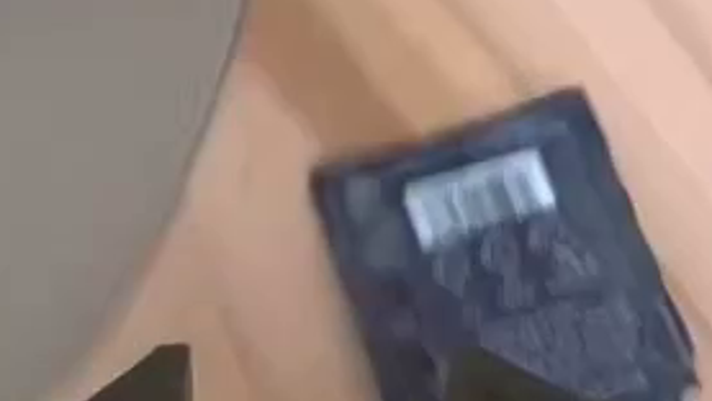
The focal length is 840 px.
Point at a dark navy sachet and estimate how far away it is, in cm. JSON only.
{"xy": [507, 289], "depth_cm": 17.5}
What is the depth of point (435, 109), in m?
0.185
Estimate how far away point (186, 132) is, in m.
0.180
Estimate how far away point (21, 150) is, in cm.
17.7
